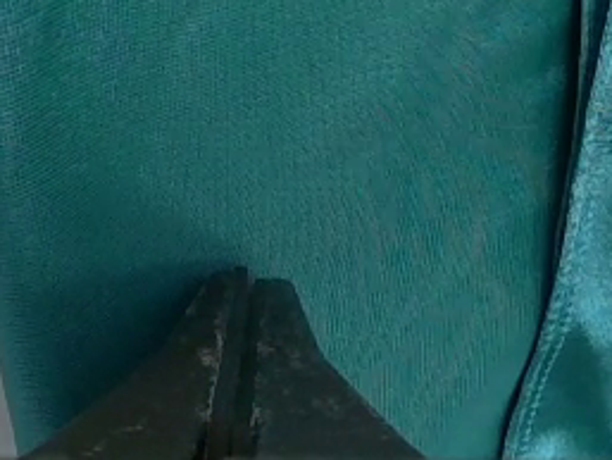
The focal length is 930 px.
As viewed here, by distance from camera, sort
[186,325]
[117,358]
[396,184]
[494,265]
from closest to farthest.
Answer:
[186,325]
[117,358]
[396,184]
[494,265]

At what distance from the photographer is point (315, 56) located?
13.9cm

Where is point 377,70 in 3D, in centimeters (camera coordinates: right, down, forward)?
(1.1, -2.5, 14.7)

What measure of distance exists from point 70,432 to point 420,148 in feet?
0.293

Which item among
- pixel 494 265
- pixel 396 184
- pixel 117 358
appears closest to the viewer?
pixel 117 358

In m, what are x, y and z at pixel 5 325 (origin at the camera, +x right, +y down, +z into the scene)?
(-0.041, 0.013, 0.127)

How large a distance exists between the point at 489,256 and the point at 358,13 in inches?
2.33

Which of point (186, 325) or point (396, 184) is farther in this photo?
point (396, 184)

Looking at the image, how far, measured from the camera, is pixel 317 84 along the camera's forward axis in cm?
14.1

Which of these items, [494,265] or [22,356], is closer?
[22,356]

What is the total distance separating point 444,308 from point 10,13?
0.099 metres

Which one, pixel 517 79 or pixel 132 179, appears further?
pixel 517 79

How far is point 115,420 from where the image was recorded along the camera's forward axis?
8.7 cm

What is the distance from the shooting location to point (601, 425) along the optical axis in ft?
0.728

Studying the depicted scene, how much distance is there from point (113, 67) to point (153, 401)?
0.163 ft

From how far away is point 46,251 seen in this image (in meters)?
0.126

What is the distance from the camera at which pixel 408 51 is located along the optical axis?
0.487ft

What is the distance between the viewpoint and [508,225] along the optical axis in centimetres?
17.7

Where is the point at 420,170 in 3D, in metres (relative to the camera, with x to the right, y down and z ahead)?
(0.019, -0.010, 0.160)

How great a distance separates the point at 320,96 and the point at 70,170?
41 mm

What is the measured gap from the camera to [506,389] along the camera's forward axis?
0.197 metres

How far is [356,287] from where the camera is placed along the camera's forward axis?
16.2 centimetres
